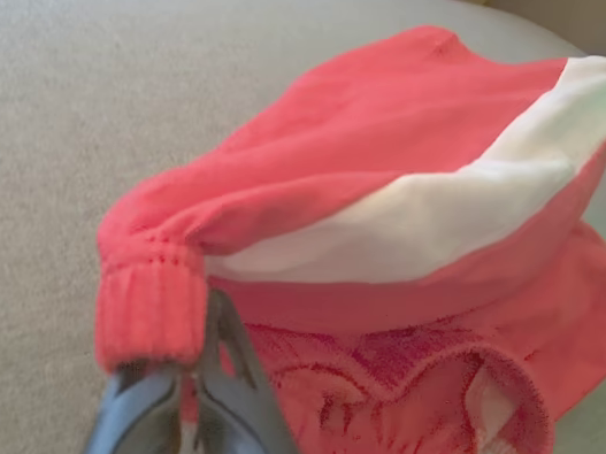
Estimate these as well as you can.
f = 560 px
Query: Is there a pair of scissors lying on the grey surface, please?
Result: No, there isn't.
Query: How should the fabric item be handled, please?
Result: Grip it gently and lift it slowly so the soft cloth doesn't get stretched or snagged.
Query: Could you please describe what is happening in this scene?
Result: A dark gripper at the bottom of the view is at the ribbed cuff of a coral-red piece of clothing with a white stripe. The rest of the fabric lies bunched up to the right, on or near a plain greyish surface.
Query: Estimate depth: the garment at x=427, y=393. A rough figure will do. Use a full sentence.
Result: The image puts the garment at x=427, y=393 at a depth of 196 mm.
